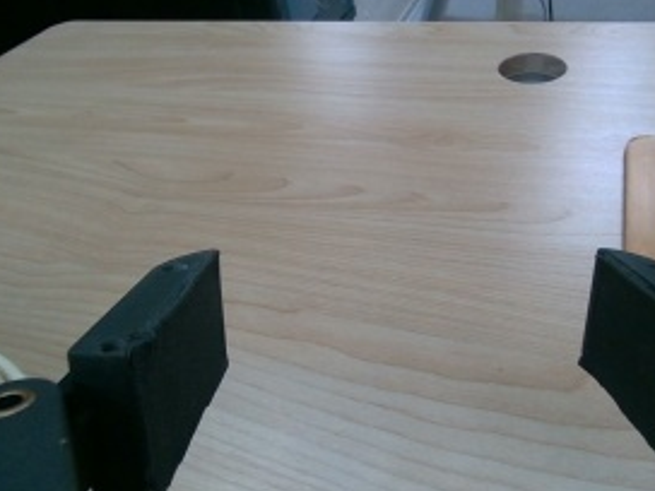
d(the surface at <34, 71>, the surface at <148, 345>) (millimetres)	576
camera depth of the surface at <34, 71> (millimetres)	543
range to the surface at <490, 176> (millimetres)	300
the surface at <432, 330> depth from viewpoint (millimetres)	231
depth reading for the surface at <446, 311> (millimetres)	238
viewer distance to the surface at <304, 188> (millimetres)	324
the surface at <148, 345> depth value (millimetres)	69
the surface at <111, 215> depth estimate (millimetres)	338
